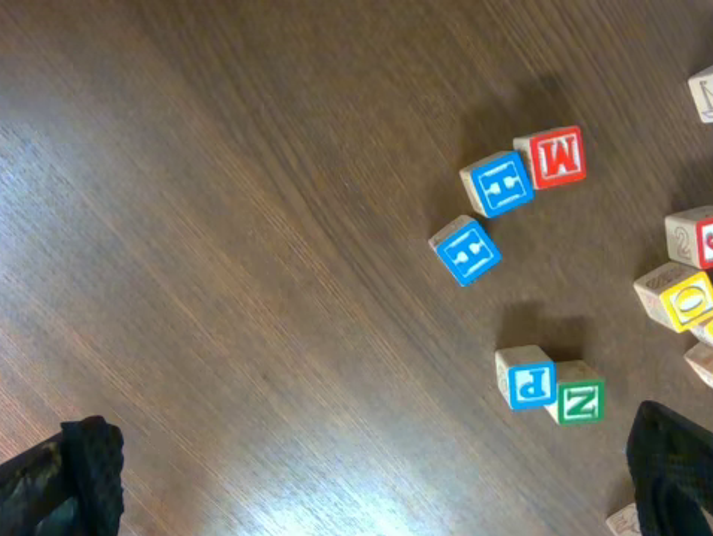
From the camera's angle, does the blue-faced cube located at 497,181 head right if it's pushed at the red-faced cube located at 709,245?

Yes

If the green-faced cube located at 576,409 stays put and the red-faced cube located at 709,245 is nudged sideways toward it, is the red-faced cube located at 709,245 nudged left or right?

Left

